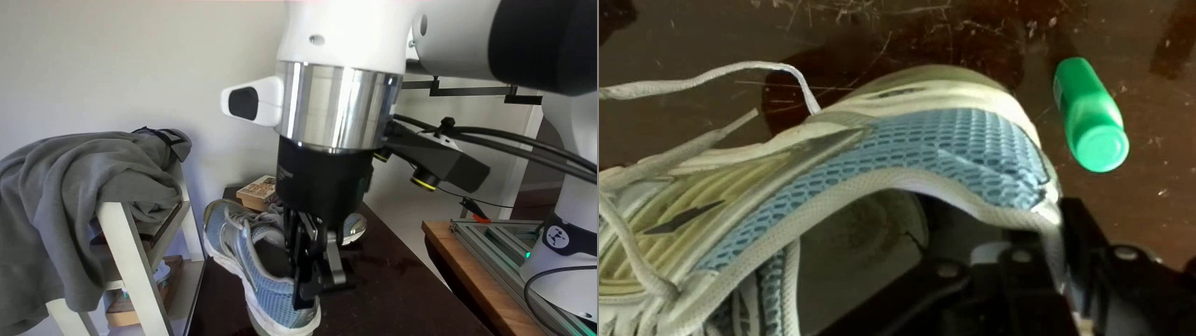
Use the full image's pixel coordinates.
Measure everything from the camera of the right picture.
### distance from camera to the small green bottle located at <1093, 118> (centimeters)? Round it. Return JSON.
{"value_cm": 24}

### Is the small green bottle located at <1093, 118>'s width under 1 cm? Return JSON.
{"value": false}

